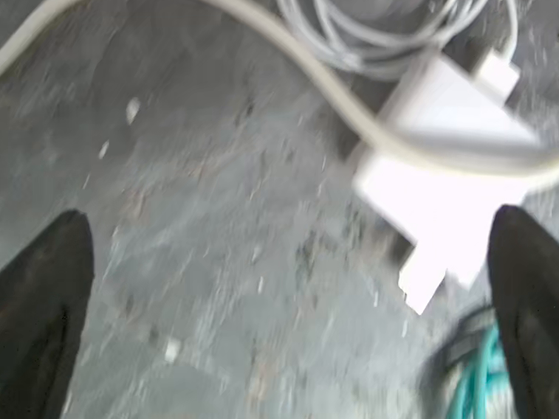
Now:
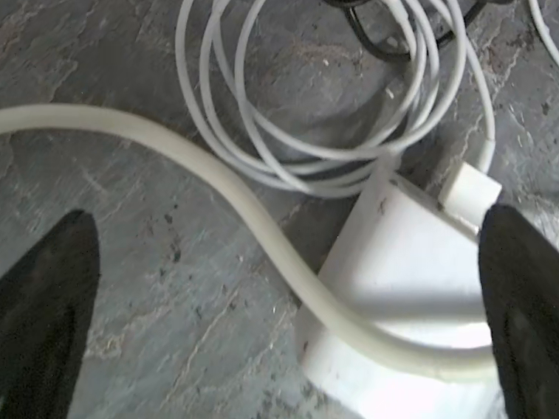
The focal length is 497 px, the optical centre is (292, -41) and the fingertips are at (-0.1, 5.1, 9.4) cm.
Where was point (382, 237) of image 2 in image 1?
[424, 94]
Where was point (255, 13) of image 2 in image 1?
out of view
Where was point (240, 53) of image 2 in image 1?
out of view
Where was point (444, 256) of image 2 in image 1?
[474, 114]
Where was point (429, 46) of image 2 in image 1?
out of view
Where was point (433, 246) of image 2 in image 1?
[465, 105]
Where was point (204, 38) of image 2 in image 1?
out of view
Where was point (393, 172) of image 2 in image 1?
[435, 49]
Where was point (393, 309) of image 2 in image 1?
[430, 141]
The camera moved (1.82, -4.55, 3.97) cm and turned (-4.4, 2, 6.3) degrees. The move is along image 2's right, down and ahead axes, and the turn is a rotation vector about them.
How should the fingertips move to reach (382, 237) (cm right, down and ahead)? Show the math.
Match in image 1: (424, 94)
Lens distortion: small
Without the rotation = (424, 94) rotated by (4.4, -2, -6.3) degrees = (415, 39)
Disparity in y = 39 − 237 = -198 px
Pixels from centre = 39 − (-41) = 80 px
Depth = (focal length × move down − pixels from centre × move ahead) ÷ disparity = (497 × (-4.55) − 80 × 3.97) ÷ (-198) = (-2261.35 − 317.6) ÷ (-198) = -2578.95 ÷ (-198) = 13.0 cm
Right of the camera ≈ 2.4 cm
Down from the camera ≈ 6.8 cm
Offset = (right, down, depth) − fingertips = (2.4, 6.8, 13.0) − (-0.1, 5.1, 9.4) = (2.5, 1.7, 3.6) cm
If I closed now, would that point be between the fingertips? no
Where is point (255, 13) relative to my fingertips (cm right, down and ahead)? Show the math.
Match in image 1: out of view, so can't triangulate
Depth ≈ 15.6 cm
Right of the camera = (x − centre x) × depth ÷ focal length = (255 − 292) × 15.6 ÷ 497 = -1.2 cm
Down from the camera = (y − centre y) × depth ÷ focal length = (13 − (-41)) × 15.6 ÷ 497 = 1.7 cm
Offset = (right, down, depth) − fingertips = (-1.2, 1.7, 15.6) − (-0.1, 5.1, 9.4) = (-1.1, -3.4, 6.2) cm
If I closed now, would that point be between the fingertips? no
